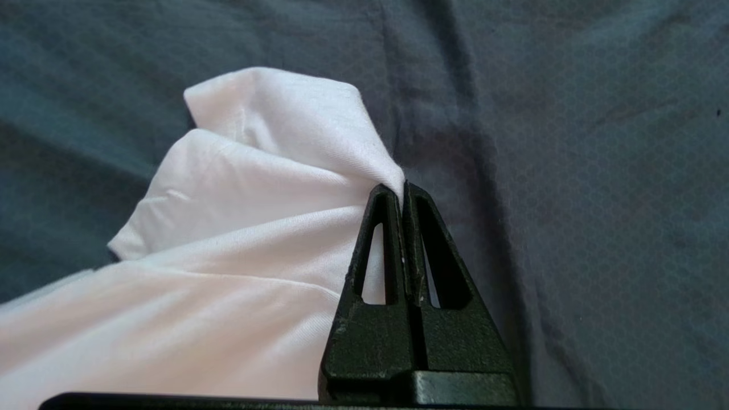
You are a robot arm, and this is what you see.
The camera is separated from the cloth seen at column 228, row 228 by 17.4 centimetres.
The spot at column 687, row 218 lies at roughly 24.1 centimetres from the camera.
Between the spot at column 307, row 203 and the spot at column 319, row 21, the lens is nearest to the spot at column 307, row 203.
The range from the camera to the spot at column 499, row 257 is 21.8 centimetres.
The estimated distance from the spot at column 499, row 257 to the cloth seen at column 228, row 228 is 15.4 centimetres.
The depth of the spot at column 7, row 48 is 19.2 centimetres.
